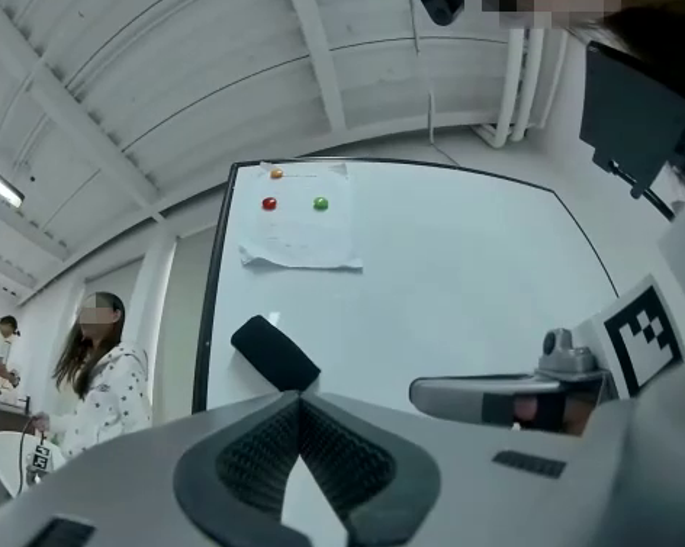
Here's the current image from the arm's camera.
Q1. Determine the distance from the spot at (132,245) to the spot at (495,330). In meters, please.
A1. 2.60 meters.

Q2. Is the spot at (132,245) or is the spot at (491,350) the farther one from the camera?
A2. The spot at (132,245).

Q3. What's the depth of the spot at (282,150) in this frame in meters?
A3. 1.41 meters.

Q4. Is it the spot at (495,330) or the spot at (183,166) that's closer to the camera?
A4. The spot at (495,330).

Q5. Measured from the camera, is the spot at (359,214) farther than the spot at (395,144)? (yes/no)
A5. No.

